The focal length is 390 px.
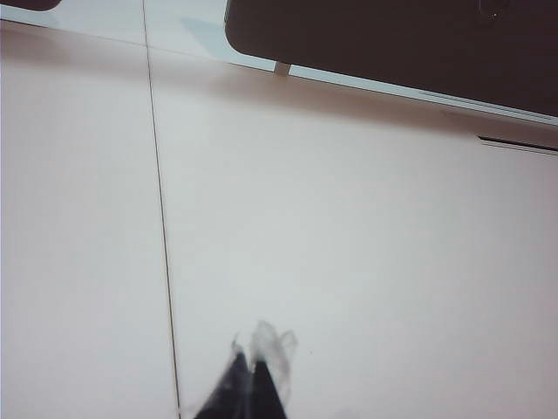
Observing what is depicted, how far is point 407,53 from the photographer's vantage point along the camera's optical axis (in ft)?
2.126

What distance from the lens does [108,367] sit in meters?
0.204

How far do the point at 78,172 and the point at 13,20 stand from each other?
331 mm

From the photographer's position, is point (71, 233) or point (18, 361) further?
point (71, 233)

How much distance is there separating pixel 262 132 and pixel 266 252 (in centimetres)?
19.6

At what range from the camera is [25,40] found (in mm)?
462

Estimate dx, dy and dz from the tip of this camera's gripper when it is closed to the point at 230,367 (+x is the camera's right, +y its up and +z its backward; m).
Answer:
(-0.022, -0.050, -0.128)

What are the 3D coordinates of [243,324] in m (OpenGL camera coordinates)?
(-0.027, -0.071, -0.248)

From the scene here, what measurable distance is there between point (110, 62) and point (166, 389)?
0.417 meters

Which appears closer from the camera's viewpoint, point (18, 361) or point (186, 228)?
point (18, 361)

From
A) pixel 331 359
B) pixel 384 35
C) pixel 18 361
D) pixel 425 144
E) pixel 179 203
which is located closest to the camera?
pixel 18 361

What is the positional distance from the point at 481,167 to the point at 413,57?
22.3cm

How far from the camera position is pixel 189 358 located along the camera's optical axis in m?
0.221

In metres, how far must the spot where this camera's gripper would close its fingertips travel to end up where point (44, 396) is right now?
0.147

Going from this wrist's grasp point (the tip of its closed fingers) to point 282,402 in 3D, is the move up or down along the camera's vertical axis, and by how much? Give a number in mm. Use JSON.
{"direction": "down", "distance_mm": 66}

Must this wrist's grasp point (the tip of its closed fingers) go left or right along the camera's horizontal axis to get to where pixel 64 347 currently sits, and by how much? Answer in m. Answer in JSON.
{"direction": "left", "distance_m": 0.106}

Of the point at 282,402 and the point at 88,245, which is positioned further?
the point at 88,245

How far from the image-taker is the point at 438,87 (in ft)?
2.336

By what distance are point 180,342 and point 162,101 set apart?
0.994ft

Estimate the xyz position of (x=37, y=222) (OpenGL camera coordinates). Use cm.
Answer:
(-16.5, -0.8, -26.4)

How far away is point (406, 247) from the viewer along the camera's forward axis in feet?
1.186

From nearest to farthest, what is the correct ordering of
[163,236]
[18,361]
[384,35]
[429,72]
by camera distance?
[18,361] < [163,236] < [384,35] < [429,72]

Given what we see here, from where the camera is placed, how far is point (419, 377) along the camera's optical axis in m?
0.255

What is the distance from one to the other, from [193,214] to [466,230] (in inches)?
11.07

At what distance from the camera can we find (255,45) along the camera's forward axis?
575 mm

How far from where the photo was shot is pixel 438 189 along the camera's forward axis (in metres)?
0.471

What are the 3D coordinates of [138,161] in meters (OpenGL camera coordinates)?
(-0.129, 0.042, -0.345)
